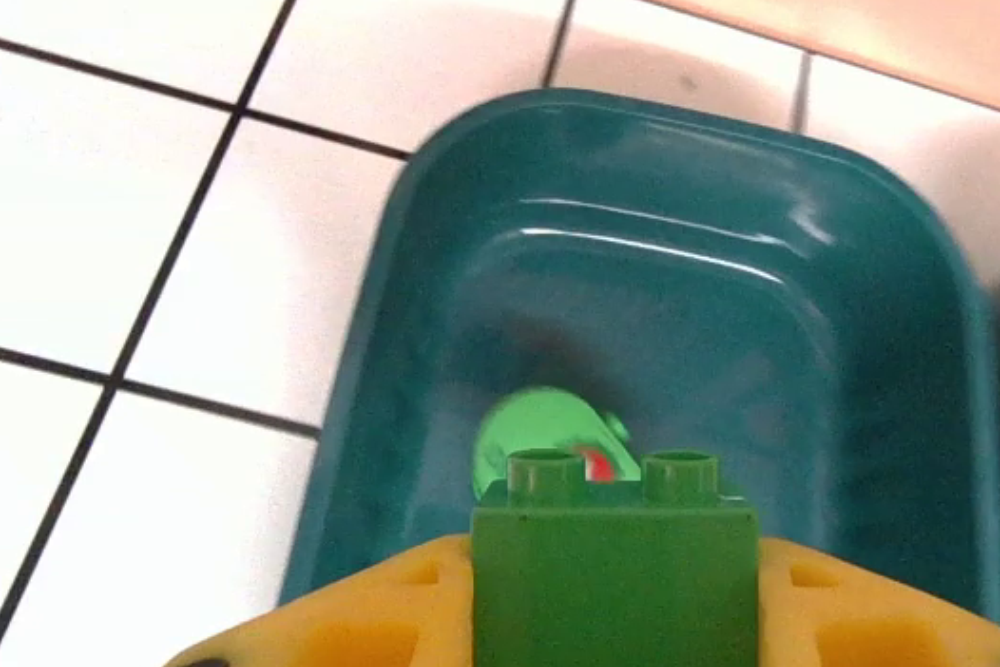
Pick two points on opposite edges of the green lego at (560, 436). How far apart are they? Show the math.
True span ≈ 4.2 cm
Endpoints: (476, 447), (625, 428)
Span in pixels = √((625 − 476)² + (447 − 428)²) = 150 px
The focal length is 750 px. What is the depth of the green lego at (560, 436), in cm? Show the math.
Depth = focal length × true span ÷ span in pixels = 750 × 4.2 ÷ 150 = 21.0 cm
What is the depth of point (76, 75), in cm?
25.4
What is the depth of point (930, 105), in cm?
31.2
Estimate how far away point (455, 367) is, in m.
0.238
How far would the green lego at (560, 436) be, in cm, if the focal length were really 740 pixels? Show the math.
Depth = focal length × true span ÷ span in pixels = 740 × 4.2 ÷ 150 = 20.7 cm
